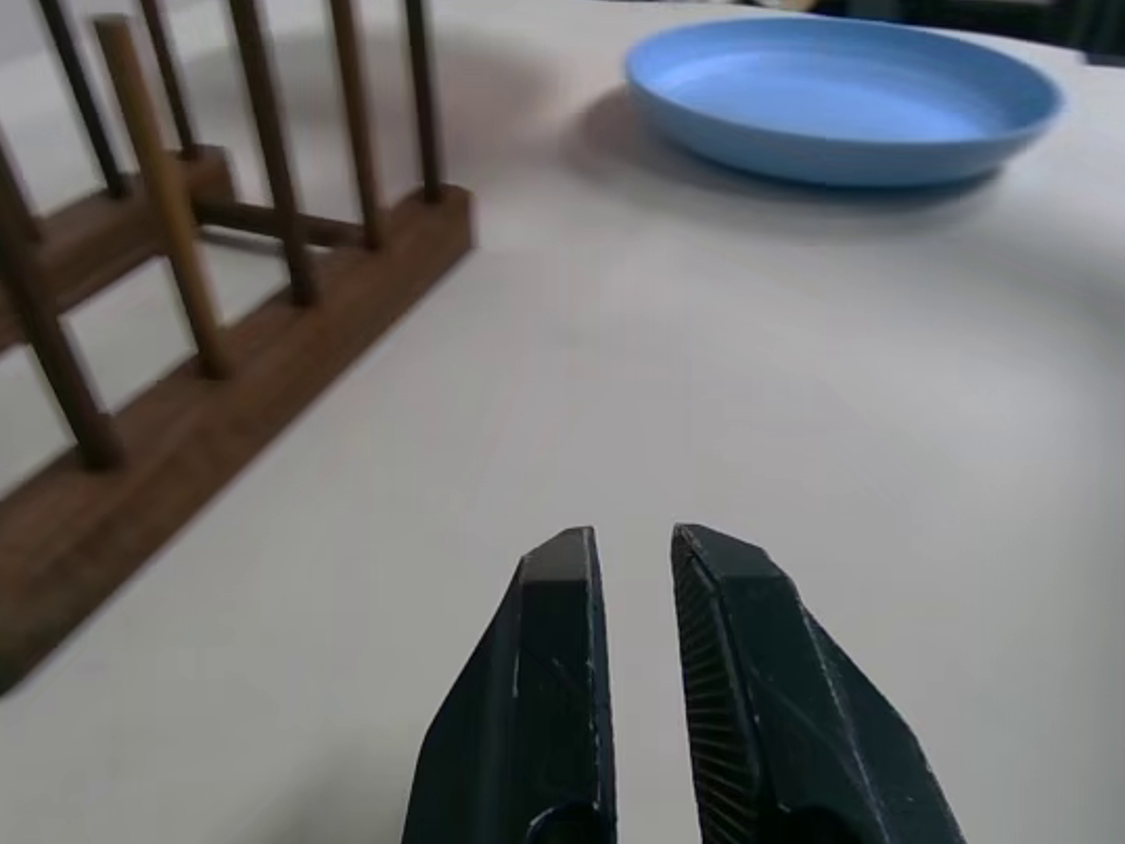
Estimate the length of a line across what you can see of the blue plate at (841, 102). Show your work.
Actual span ≈ 18.5 cm
Edge pixels: (634, 88), (1054, 118)
Span in the image = sqrt((1054 - 634)^2 + (118 - 88)^2) = 421 px
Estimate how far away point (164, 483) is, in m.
0.187
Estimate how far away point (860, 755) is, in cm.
6.4
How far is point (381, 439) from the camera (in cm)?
22.3
